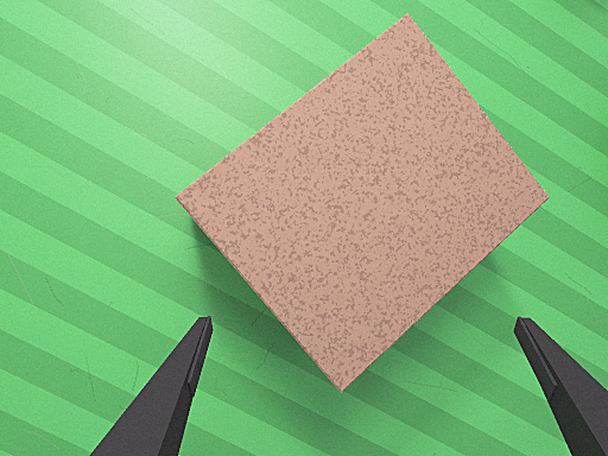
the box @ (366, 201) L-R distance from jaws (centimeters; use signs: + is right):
0.8
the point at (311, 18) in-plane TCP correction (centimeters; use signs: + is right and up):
[-1.8, 5.2]
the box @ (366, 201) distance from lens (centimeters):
19.0
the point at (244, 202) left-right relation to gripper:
left
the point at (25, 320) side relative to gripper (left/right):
left
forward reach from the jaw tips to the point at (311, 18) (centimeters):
19.7
